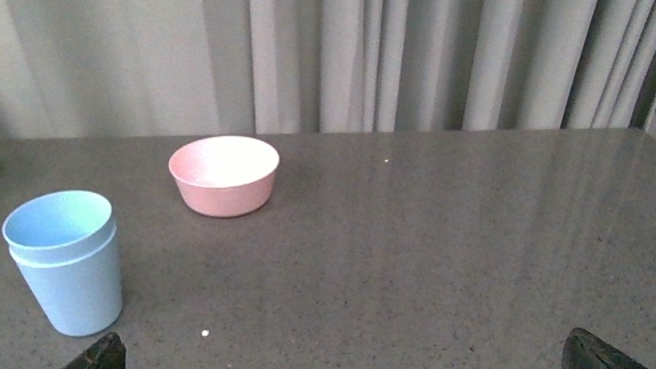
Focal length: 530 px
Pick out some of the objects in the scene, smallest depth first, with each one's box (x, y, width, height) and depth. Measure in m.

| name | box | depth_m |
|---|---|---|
| light blue cup | [3, 190, 119, 147] | 0.432 |
| pink bowl | [169, 136, 110, 81] | 0.629 |

